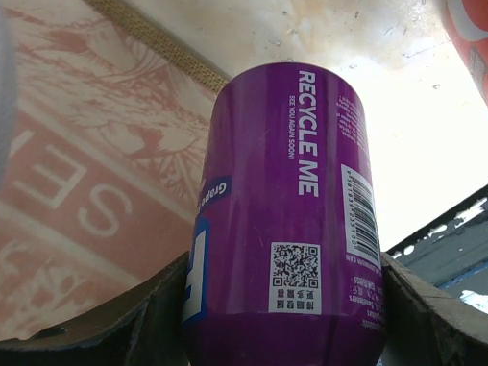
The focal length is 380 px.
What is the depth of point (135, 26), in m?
0.213
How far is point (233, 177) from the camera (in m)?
0.114
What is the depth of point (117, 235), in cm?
14.0
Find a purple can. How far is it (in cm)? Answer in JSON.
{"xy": [285, 233], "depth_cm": 10.1}
